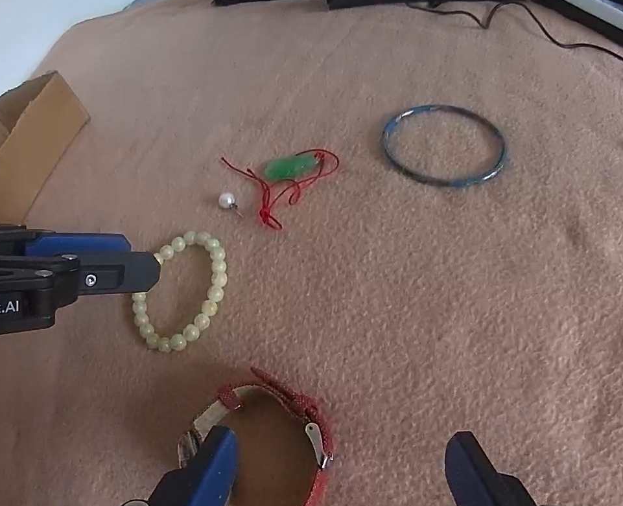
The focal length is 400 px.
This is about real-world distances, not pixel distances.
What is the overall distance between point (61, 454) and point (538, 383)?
232 millimetres

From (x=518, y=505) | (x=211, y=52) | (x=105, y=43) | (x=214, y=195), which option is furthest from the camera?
(x=105, y=43)

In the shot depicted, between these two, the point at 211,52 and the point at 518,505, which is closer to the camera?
the point at 518,505

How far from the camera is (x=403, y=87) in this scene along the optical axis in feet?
0.82

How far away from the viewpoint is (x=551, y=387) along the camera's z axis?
133 millimetres

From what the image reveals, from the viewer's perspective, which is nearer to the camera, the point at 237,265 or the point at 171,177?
the point at 237,265

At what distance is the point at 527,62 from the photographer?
253mm

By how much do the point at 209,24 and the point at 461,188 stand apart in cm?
35.8

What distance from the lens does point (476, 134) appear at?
0.699 ft

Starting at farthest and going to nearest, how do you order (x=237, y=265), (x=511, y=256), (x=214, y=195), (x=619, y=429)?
(x=214, y=195) > (x=237, y=265) > (x=511, y=256) > (x=619, y=429)

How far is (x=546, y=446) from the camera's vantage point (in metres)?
0.12

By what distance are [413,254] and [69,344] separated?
191mm

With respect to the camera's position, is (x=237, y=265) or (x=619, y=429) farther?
(x=237, y=265)

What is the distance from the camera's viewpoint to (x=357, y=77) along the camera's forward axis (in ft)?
0.87

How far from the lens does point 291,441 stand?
14.4 cm

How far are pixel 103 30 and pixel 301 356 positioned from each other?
622 mm

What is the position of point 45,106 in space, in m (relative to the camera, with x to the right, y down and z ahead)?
(-0.228, -0.139, 0.274)

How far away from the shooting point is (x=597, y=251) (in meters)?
0.16

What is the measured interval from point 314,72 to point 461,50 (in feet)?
0.38

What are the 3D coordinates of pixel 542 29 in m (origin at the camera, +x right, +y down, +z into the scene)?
(0.198, -0.215, 0.277)

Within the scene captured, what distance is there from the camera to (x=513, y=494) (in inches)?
2.68

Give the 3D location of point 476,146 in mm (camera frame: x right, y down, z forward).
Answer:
(91, -64, 208)

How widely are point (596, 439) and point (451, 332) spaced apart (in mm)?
78
